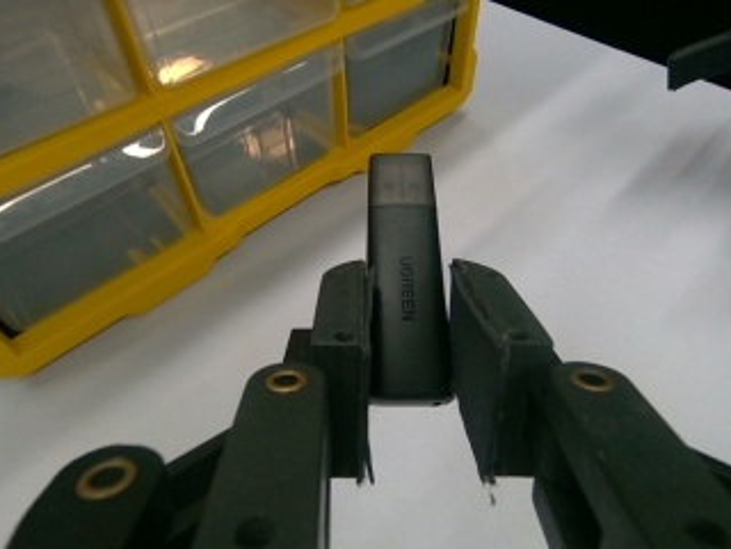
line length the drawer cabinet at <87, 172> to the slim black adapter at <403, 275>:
20 cm
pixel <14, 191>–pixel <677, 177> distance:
43 cm
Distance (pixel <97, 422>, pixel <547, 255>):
29 cm
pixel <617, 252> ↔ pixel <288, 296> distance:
22 cm
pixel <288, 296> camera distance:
31 cm
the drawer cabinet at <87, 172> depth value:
23 cm
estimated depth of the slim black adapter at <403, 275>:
10 cm
